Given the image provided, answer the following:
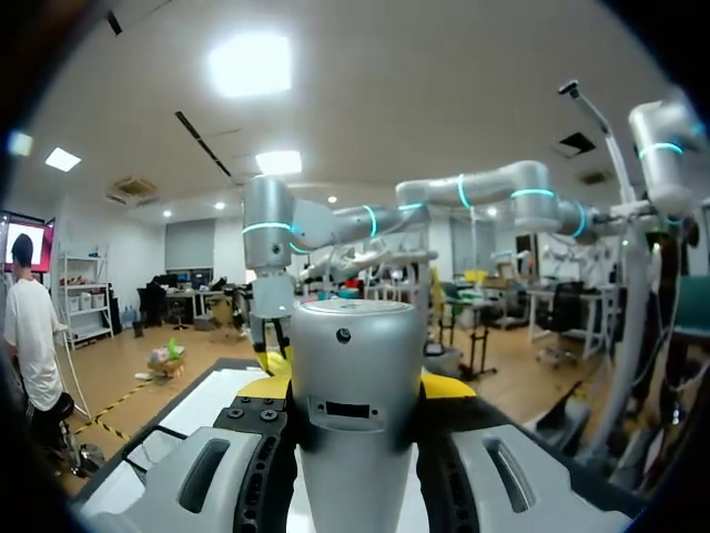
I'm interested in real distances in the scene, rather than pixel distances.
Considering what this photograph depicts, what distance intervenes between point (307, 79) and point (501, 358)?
346.1cm

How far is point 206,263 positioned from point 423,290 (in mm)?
4612

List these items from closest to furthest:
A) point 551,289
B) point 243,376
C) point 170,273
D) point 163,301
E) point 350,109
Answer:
point 243,376, point 350,109, point 551,289, point 163,301, point 170,273

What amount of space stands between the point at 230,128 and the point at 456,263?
4.477 m

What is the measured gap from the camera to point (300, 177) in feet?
11.455

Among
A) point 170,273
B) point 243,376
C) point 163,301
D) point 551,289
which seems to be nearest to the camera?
point 243,376

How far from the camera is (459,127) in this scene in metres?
2.093

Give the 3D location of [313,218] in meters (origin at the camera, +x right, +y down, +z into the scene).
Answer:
(-0.101, -0.121, 0.485)

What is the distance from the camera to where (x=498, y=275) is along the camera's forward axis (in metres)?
3.934

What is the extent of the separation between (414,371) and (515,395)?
2098 mm

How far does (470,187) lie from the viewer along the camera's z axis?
57.0 cm

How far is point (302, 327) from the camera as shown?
77 mm

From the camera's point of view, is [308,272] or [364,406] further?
[308,272]

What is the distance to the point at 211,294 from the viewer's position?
415.2 cm

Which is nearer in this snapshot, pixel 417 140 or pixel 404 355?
pixel 404 355

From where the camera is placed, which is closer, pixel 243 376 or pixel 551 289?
pixel 243 376

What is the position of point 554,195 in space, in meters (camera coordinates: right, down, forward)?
(0.492, -0.201, 0.422)

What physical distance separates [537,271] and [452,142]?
11.331 feet

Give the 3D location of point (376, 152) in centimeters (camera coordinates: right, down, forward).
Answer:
(21.2, -163.4, 284.2)

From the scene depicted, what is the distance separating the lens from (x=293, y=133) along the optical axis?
7.408 feet

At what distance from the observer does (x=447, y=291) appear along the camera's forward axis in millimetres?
2431

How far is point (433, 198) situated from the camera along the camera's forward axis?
0.670 meters

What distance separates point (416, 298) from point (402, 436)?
7.324 feet
